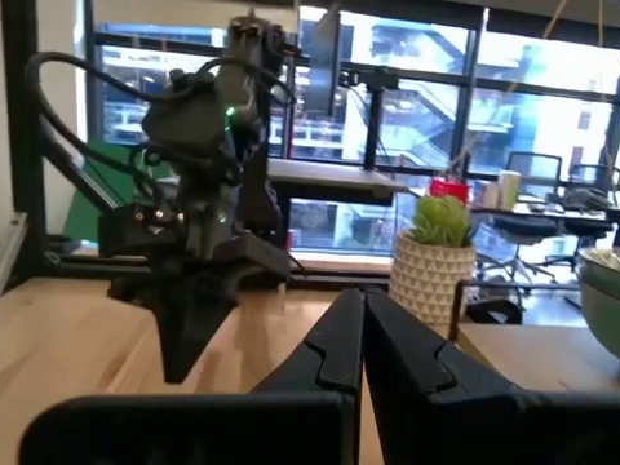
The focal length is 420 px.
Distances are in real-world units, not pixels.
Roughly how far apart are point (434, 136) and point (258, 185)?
124.51 inches

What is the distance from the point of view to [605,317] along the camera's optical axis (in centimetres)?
24.1

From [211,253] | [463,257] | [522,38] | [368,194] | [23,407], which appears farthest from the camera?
[522,38]

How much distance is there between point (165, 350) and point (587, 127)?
164.67 inches

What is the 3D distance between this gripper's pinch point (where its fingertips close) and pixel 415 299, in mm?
564

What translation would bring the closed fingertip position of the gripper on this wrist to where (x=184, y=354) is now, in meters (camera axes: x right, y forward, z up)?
(-0.114, 0.224, -0.078)

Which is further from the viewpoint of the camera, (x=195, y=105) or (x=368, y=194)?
(x=368, y=194)

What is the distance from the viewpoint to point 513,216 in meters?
2.458

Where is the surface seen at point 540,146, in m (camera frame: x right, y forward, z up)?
(2.008, 3.540, 0.747)

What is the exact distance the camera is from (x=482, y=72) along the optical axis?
345.7cm

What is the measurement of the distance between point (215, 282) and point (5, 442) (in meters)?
0.223

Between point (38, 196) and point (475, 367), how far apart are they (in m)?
0.763

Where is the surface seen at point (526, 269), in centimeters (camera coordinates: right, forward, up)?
(188.0, 354.0, -31.9)

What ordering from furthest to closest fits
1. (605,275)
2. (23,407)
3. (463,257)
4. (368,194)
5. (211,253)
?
(368,194) > (463,257) > (23,407) > (211,253) > (605,275)

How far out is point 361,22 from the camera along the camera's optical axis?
3.389 m

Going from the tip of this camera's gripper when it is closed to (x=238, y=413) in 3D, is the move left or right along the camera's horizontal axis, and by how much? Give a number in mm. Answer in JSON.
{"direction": "left", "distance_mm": 21}

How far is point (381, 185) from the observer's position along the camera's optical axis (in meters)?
1.239

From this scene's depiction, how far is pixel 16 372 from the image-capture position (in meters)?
0.445

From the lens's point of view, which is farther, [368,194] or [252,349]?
[368,194]

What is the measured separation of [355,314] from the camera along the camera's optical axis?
0.281ft

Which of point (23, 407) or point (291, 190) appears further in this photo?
point (291, 190)

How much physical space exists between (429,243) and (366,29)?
3.223 meters

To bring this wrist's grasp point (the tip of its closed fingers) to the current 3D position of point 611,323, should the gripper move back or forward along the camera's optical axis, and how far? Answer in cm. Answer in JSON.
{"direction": "forward", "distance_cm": 13.0}

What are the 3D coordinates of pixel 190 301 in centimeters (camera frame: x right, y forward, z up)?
(-9.3, 33.2, -5.4)

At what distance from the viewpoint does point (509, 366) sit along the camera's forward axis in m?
0.249

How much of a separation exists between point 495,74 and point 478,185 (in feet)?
4.863

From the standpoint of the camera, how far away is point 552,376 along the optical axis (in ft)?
0.781
